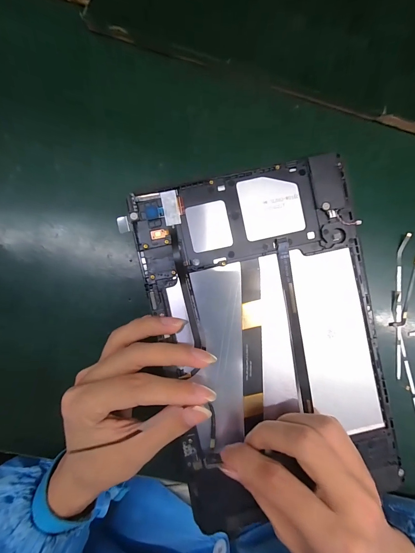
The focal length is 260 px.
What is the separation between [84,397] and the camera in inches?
5.64

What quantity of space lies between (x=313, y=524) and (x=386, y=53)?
1.169ft

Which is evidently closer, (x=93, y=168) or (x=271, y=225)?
(x=271, y=225)

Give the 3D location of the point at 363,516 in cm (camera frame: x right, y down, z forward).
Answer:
(7.9, 12.2, 12.4)

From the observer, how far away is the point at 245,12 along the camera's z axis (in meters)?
0.237

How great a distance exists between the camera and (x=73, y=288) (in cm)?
22.3

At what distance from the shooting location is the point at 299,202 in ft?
0.609

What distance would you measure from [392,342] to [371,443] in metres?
0.100

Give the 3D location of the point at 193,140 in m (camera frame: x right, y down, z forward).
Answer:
(-0.013, -0.117, 0.236)

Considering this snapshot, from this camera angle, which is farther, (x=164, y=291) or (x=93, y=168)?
(x=93, y=168)

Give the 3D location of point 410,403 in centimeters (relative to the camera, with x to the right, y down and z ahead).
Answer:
(18.8, 11.9, 23.6)

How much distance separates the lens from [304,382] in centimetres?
17.6

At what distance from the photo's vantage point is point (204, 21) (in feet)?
0.772

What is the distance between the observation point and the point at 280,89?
0.239m

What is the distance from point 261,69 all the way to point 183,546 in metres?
0.508

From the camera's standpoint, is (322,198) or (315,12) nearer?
(322,198)

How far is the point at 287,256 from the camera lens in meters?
0.179

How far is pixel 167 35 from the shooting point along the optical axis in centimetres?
23.2

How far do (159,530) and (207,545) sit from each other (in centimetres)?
6.5

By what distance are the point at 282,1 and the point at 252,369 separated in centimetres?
30.4

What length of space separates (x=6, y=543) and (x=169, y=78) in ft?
1.206
